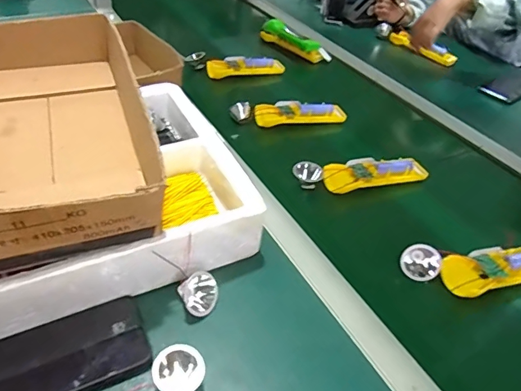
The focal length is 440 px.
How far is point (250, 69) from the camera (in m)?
0.923
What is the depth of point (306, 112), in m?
0.785
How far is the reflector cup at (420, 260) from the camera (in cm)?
54.9
